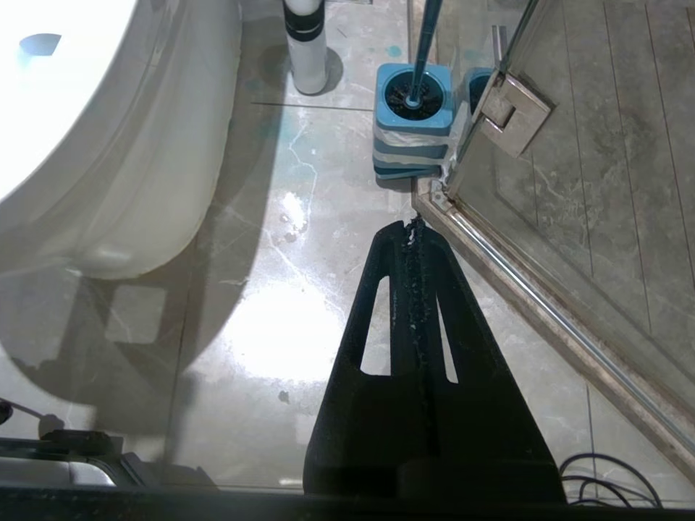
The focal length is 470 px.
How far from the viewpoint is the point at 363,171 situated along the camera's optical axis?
28.80 inches

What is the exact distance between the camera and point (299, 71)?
0.73m

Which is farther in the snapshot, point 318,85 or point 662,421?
point 318,85

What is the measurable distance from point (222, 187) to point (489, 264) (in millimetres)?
419

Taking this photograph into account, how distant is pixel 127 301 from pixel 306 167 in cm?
33.2

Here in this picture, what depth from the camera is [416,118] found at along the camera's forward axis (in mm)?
572

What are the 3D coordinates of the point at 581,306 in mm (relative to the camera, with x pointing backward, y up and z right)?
(-596, -60, 305)

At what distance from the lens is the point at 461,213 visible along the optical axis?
0.64 meters

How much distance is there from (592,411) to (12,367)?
79.4 centimetres

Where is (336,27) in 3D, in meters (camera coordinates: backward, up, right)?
(-0.823, 0.415, -0.021)

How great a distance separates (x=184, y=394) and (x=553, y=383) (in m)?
0.50

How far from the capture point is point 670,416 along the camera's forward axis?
1.852ft

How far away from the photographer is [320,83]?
2.494 ft

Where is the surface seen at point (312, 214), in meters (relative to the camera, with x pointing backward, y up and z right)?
(-0.712, 0.070, -0.054)

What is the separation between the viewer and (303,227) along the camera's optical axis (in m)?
0.70

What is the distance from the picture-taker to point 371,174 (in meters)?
0.73

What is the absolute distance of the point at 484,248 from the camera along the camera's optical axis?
24.77 inches

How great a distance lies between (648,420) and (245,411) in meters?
0.52

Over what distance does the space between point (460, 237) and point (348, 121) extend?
0.28 meters
